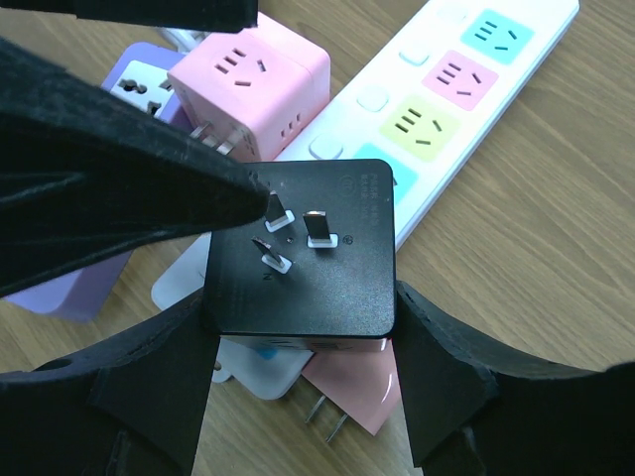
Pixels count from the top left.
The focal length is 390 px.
Would the camera flash's light be weaker by the time it reached the pink adapter @ (250, 86) than at the black cube adapter @ (301, 278)?
yes
Does the white power strip @ (429, 98) miss out on being the more distant of it and the black cube adapter @ (301, 278) from the lens?
no
If the two objects switched spots, which would shift right in the camera's view, the pink plug @ (358, 381) or the pink adapter @ (250, 86)?
the pink adapter
If this photo were flipped vertically, top to bottom, would the black cube adapter @ (301, 278) be on the left or right side of the white power strip @ (429, 98)?
left
If you reflected this image in a mirror held along its side edge, would the reflection show the white power strip @ (429, 98) to the right or left of the pink adapter @ (250, 86)?
left
Suppose the image is mirrored top-to-bottom; is the pink adapter @ (250, 86) then positioned higher in it than the black cube adapter @ (301, 278)?
no
